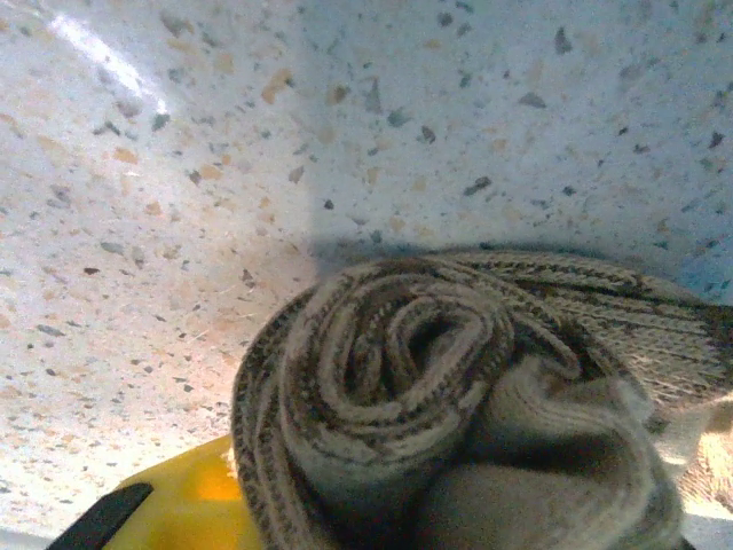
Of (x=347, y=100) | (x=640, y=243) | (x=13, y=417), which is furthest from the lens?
(x=13, y=417)

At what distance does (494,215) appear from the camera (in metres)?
0.073

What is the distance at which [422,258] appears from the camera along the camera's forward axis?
76 mm

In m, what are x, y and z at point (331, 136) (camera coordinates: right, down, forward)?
(-0.005, -0.019, 0.062)

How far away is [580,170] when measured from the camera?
0.223 feet

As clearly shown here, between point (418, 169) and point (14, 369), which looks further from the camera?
point (14, 369)

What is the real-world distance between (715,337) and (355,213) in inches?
2.60

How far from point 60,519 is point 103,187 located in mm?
138

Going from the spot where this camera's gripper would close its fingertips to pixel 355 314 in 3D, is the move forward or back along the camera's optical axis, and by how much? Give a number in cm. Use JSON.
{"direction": "back", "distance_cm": 2.6}

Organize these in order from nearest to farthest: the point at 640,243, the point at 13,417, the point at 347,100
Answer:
the point at 347,100, the point at 640,243, the point at 13,417

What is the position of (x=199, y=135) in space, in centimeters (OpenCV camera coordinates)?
(-2.3, -1.9, 6.0)

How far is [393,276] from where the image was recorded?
0.236ft

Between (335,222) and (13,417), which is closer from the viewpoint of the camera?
(335,222)

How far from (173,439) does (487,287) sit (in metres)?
0.091

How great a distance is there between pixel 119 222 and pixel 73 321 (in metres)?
0.027

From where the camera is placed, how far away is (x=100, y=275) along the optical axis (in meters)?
0.075

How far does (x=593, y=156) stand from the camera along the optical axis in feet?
0.218

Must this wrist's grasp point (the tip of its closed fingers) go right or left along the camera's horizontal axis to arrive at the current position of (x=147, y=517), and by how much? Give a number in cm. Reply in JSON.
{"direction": "left", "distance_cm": 2.9}

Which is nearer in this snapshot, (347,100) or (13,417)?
(347,100)

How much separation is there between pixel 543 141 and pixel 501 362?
0.107 ft

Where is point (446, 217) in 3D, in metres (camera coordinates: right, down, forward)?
(0.013, -0.009, 0.072)

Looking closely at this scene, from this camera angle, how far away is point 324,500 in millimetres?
59

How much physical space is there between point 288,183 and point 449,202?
2.5 centimetres

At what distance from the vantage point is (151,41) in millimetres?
52

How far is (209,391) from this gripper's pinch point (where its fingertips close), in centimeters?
3.9

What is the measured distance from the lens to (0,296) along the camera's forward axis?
77 millimetres

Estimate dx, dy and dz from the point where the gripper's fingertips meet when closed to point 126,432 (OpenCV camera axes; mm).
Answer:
(-61, 5, 17)
